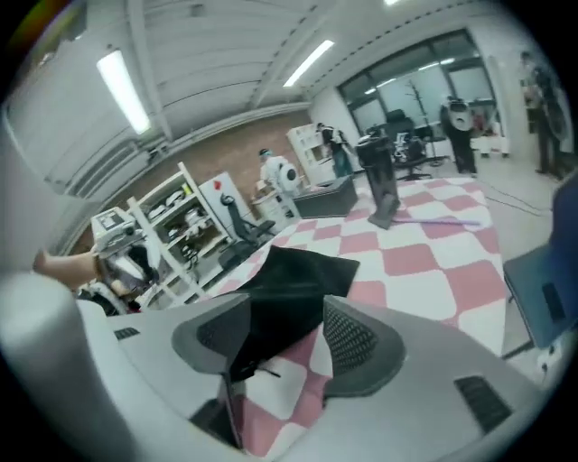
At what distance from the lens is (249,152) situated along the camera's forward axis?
2995mm

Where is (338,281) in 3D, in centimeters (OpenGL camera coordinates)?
(8.6, -8.7, -21.5)

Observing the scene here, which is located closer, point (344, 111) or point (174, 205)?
point (174, 205)

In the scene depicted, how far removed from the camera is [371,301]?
0.534ft

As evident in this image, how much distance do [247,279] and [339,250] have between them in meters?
0.27

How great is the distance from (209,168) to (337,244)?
10.645ft

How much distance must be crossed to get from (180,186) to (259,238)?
1.82m

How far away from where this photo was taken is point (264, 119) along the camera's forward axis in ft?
9.95

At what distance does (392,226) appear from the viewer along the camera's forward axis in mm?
259

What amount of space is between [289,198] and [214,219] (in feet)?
4.66

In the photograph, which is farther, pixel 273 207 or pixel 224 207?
pixel 273 207

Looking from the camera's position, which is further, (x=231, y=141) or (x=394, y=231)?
(x=231, y=141)

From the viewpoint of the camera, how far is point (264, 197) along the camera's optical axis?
2934 millimetres

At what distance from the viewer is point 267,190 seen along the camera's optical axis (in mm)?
3241

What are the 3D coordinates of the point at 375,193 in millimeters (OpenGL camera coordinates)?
(238, 98, -327)

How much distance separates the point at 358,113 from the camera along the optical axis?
2.72 meters

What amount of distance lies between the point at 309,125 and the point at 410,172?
304.2 cm

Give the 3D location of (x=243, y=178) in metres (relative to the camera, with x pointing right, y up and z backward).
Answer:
(-1.028, 1.200, -3.004)

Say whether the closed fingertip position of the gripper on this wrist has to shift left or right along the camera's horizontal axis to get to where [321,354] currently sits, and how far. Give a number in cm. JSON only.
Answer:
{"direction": "right", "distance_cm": 4.9}

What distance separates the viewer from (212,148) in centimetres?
258.2

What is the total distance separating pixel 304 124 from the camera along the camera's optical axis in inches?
142.54

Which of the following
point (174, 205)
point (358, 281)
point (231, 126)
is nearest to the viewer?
point (358, 281)

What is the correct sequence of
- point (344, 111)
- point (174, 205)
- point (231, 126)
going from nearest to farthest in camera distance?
1. point (174, 205)
2. point (231, 126)
3. point (344, 111)

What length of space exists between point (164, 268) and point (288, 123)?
4652 millimetres

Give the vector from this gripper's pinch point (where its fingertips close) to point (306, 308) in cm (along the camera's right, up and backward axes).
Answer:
(3.5, -6.1, -7.5)

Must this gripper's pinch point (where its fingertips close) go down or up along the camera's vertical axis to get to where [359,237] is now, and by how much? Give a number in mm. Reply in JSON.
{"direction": "up", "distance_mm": 34}

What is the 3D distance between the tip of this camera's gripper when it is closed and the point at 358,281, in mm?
161
